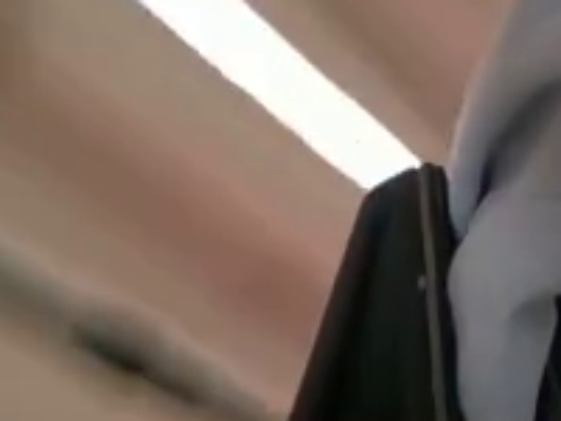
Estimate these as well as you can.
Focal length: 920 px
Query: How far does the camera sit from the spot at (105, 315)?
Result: Roughly 75.0 cm.
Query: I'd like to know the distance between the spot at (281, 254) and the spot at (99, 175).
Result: Roughly 17.1 cm.
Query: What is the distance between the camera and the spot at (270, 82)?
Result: Roughly 62.5 cm.
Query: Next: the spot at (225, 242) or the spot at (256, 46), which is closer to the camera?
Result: The spot at (256, 46).
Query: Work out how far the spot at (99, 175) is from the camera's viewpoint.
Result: Roughly 69.9 cm.
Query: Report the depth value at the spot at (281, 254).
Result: Roughly 78.4 cm.
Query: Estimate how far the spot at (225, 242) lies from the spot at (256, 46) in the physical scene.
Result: Roughly 21.1 cm.
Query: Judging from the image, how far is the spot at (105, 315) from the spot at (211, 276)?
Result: Roughly 9.0 cm.
